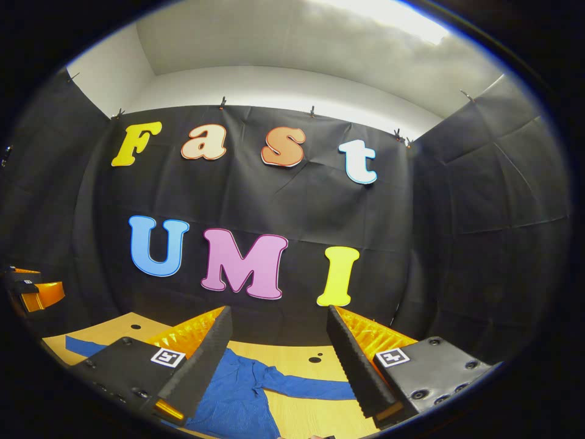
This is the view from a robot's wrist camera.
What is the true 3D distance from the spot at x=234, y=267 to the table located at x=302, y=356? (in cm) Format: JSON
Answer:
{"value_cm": 57.0}
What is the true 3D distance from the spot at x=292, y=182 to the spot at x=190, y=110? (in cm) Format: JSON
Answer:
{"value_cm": 79.9}
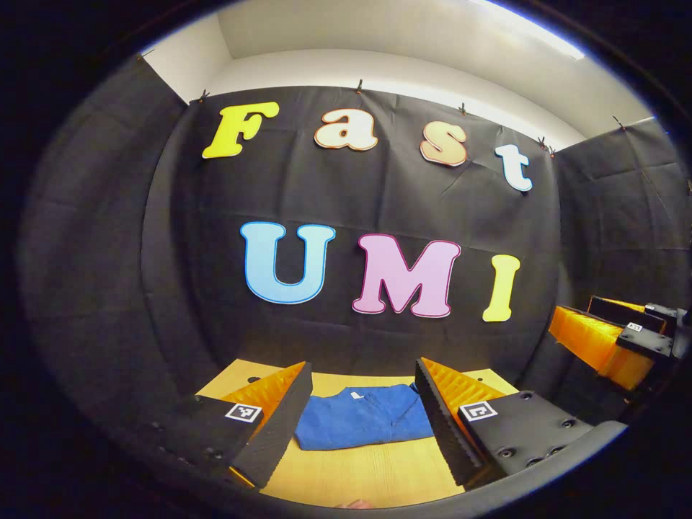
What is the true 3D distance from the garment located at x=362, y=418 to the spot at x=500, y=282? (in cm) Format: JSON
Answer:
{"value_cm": 74.0}
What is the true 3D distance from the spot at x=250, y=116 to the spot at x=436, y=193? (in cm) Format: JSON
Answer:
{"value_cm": 87.2}
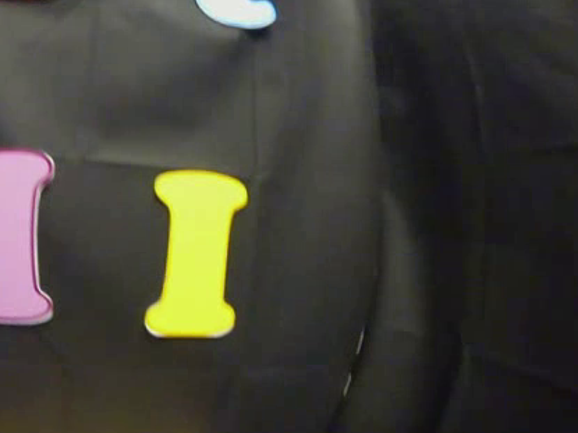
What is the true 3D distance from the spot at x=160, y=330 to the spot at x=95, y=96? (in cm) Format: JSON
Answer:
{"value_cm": 46.9}
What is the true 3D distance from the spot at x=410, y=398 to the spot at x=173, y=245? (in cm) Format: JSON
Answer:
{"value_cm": 57.0}
